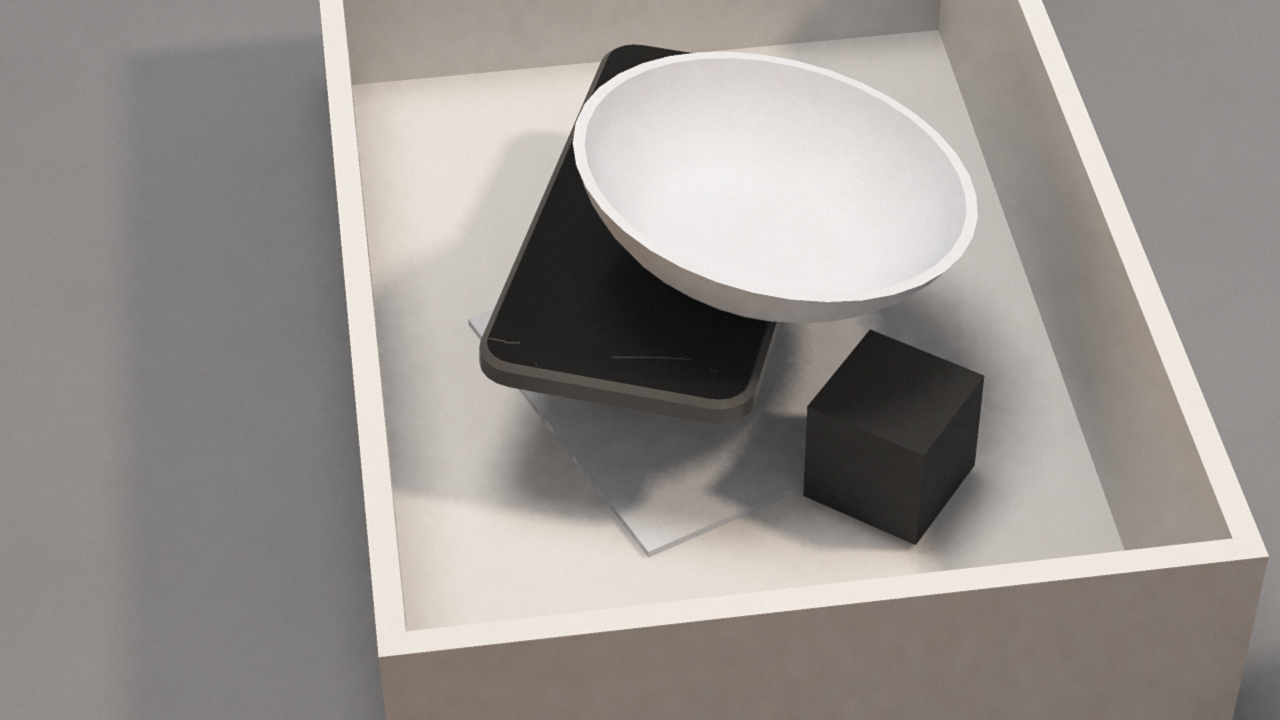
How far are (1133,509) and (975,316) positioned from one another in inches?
3.84

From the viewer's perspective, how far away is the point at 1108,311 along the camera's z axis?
701mm

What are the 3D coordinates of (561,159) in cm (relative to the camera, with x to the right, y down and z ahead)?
(-2.2, -5.6, 76.1)

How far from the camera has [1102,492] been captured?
28.52 inches

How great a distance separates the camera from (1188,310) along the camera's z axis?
779 millimetres

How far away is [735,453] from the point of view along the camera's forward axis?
0.73 meters

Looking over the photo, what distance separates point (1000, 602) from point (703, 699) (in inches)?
2.78

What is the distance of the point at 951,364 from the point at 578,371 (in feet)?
0.32

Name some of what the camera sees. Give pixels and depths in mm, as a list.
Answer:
- cube (892,436): 690 mm

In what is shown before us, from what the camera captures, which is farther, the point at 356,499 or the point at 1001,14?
the point at 1001,14

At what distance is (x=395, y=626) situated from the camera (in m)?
0.60

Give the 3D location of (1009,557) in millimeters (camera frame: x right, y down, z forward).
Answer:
(96, 51, 708)

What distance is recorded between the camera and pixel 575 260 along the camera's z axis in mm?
727

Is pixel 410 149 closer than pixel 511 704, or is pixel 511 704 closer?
pixel 511 704

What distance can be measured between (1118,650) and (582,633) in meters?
0.13

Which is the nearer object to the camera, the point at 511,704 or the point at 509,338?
the point at 511,704

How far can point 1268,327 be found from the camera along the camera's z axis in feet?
2.54

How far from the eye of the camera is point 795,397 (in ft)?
2.45
